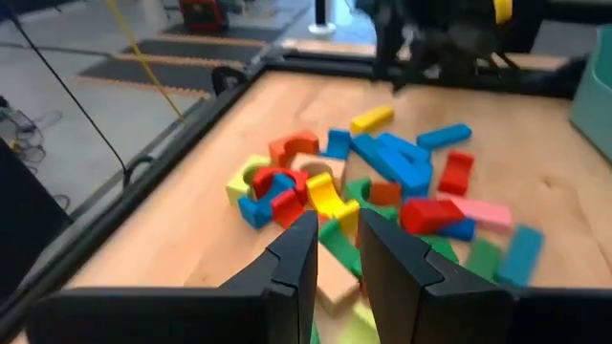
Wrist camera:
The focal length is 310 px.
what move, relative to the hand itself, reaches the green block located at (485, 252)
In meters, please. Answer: 0.154 m right, 0.110 m down, 0.148 m forward
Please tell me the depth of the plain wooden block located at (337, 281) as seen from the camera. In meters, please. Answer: 0.257 m
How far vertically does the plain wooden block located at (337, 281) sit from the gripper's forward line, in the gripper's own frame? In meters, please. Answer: 0.115 m down
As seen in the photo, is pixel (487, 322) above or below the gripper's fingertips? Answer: below
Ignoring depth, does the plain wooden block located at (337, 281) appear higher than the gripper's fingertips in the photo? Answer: no
